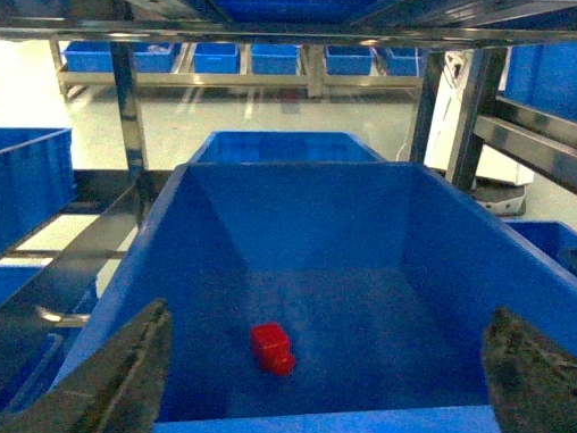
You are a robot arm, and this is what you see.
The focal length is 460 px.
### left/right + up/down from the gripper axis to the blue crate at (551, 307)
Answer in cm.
20 centimeters right; 17 centimeters down

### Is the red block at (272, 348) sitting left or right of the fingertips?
Left

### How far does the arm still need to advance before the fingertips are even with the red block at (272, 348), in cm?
26 centimeters

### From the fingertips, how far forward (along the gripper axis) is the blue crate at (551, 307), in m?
0.19 meters

